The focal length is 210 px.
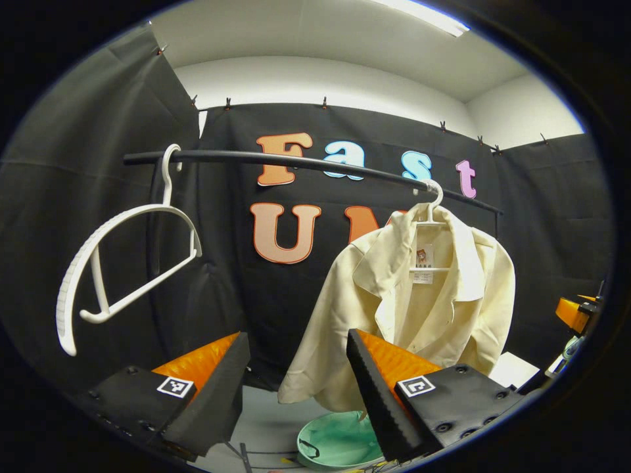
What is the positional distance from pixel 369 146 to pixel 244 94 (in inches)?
34.32

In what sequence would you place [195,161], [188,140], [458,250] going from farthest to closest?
[188,140] > [458,250] > [195,161]

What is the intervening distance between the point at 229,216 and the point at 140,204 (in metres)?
0.551

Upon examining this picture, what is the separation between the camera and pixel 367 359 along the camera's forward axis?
9.6 cm

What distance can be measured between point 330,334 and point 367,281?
0.495 feet

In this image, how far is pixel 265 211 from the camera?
1.010 meters

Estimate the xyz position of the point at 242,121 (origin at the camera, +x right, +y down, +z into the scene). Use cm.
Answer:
(-40.7, -75.9, 99.6)

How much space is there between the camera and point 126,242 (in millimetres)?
476

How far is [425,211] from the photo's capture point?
14.96 inches

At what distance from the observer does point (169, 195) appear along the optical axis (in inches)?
8.74

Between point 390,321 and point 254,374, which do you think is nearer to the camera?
point 390,321

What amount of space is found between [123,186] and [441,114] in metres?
2.027

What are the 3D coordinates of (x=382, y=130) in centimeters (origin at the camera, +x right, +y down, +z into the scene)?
(40.5, -70.3, 104.9)

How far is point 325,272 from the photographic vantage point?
1031mm

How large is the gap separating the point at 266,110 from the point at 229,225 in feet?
2.640

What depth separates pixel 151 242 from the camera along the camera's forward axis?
204mm

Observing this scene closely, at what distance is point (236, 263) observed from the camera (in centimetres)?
108.5

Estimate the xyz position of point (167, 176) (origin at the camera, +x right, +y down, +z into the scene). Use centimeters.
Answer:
(-18.2, -8.7, 20.5)

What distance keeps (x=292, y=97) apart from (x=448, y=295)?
4.477 ft

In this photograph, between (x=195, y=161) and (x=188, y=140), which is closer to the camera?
(x=195, y=161)

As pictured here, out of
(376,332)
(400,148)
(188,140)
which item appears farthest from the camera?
(400,148)

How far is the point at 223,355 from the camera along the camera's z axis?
0.095 meters

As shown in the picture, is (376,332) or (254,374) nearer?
(376,332)
